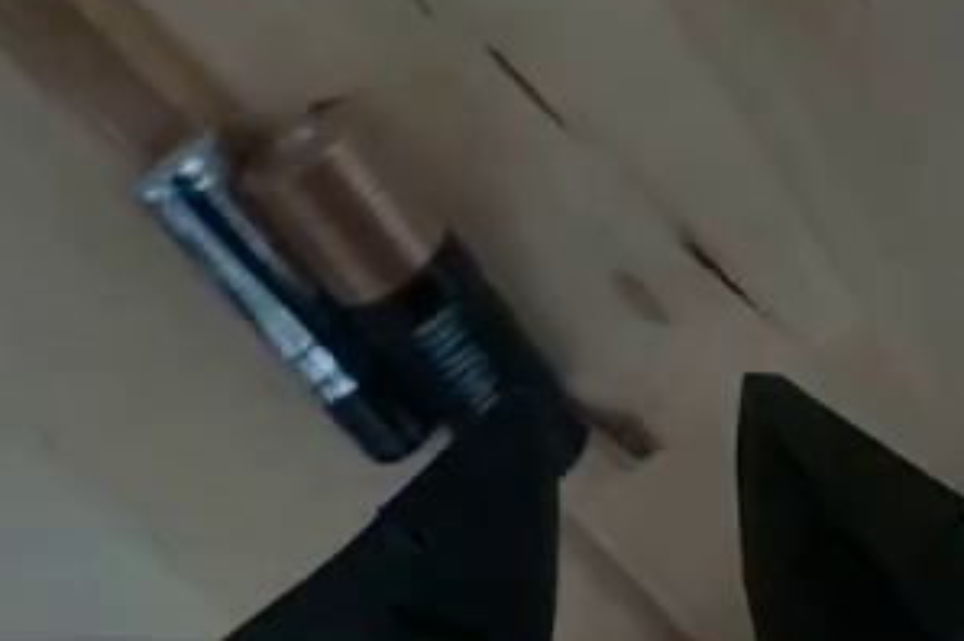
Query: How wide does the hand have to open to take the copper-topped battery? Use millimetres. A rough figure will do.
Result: 11 mm
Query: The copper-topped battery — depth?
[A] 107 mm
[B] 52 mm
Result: A
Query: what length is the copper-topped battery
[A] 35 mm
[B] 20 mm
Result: B
